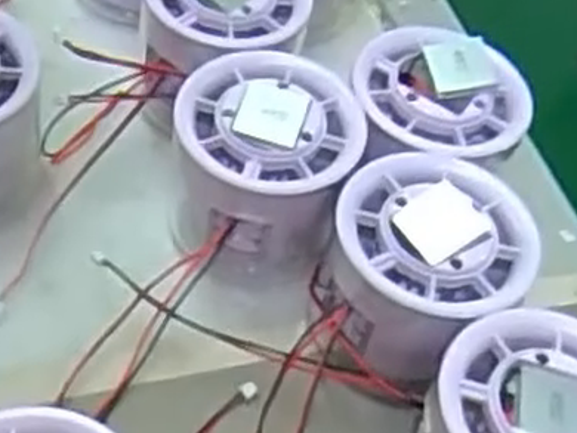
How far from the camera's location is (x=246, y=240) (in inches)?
12.91

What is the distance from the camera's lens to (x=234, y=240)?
327mm

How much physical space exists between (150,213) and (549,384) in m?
0.148

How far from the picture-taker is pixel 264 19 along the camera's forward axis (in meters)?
0.353

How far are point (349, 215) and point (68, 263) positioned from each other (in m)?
0.101

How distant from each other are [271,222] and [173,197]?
0.196ft

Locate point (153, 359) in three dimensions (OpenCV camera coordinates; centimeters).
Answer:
(-4.0, 4.3, 31.7)

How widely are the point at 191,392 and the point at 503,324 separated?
0.094m

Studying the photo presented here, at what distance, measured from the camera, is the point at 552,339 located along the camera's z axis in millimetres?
287

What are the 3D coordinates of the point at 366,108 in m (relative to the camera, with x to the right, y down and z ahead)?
(0.024, -0.034, 0.332)

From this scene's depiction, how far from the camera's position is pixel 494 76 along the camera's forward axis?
0.341m

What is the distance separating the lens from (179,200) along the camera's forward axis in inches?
14.26

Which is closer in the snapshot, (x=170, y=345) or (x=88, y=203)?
(x=170, y=345)

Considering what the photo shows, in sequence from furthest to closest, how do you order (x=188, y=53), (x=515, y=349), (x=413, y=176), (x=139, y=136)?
(x=139, y=136), (x=188, y=53), (x=413, y=176), (x=515, y=349)

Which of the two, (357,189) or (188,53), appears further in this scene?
(188,53)

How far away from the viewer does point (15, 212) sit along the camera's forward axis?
347 millimetres

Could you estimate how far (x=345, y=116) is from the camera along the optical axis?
329mm

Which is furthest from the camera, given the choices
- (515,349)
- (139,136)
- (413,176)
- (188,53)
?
(139,136)

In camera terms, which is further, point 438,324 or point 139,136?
point 139,136

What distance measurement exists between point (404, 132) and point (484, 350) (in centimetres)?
7.6

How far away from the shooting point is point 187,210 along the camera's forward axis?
36.1 centimetres

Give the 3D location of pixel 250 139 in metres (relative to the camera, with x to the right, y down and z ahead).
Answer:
(-0.011, -0.023, 0.317)

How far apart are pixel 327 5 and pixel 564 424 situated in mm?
217
